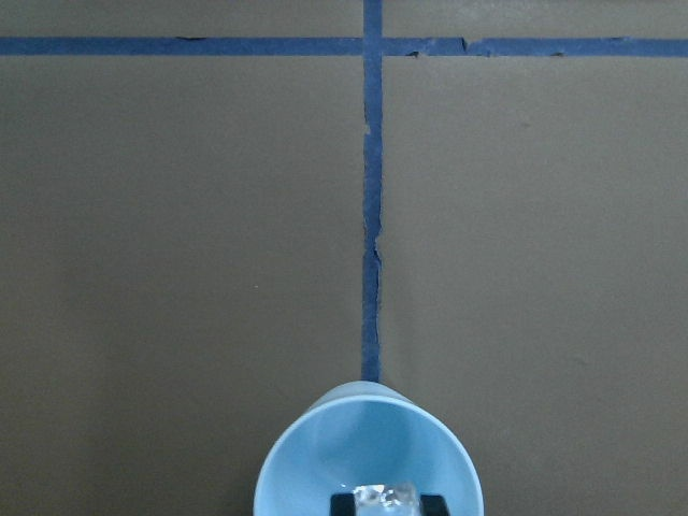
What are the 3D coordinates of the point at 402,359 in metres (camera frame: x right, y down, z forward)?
(0.029, 0.052, 0.252)

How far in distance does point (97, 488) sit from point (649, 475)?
0.278 m

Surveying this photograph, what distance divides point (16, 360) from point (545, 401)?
26.9 centimetres

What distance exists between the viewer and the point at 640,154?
0.848 ft

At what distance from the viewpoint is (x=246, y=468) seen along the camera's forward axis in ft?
0.818

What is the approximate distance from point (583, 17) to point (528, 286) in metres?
0.146

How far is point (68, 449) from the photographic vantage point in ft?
0.819

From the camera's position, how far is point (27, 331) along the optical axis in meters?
0.253

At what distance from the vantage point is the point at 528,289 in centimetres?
25.5

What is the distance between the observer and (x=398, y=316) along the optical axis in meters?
0.254

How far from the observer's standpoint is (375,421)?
244 millimetres

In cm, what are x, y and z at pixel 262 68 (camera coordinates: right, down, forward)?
(-4.3, -9.9, 26.1)

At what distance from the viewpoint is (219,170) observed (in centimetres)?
25.8

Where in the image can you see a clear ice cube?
(386,496)

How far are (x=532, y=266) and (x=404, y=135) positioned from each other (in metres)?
0.094
